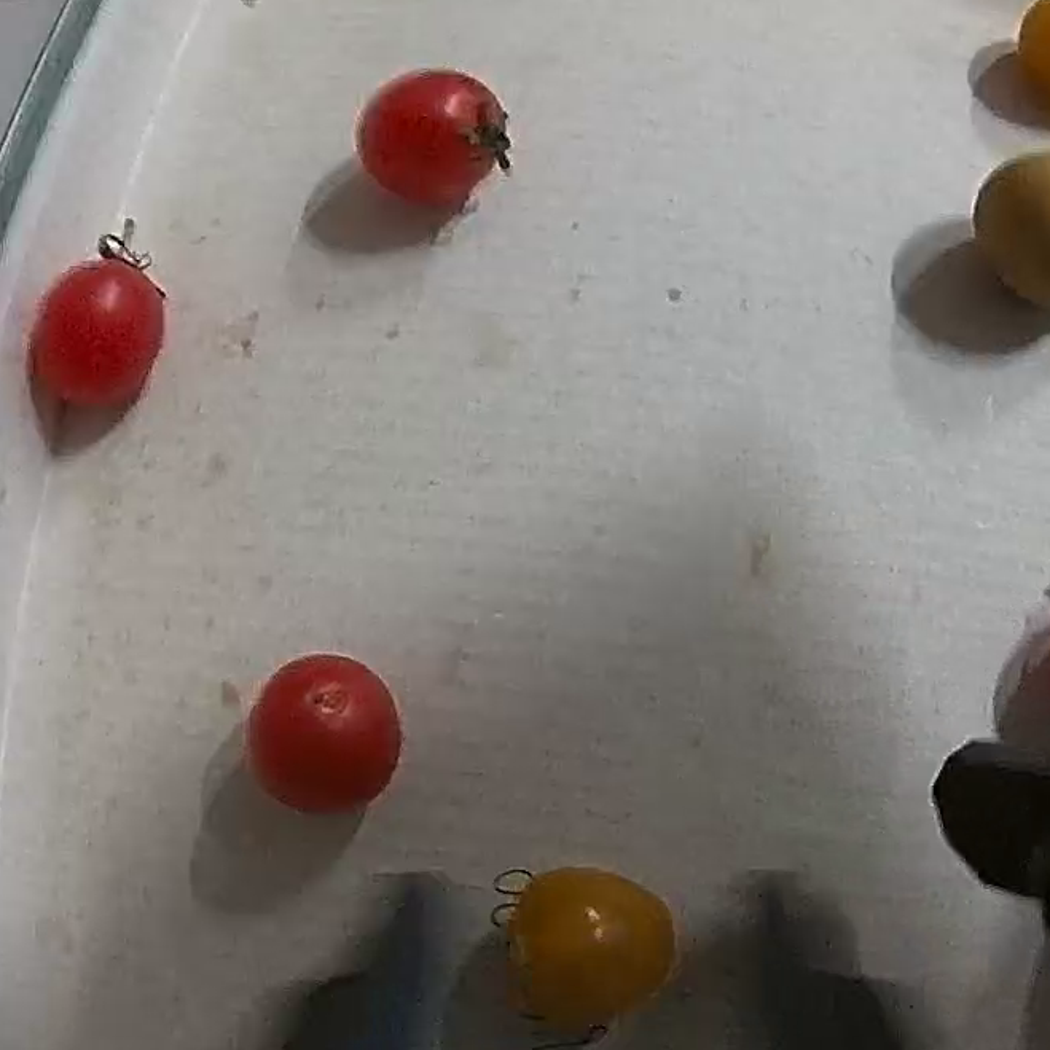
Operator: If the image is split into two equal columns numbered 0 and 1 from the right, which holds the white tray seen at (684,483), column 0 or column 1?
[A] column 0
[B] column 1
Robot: A
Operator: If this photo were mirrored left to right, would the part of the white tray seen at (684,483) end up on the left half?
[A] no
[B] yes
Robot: B
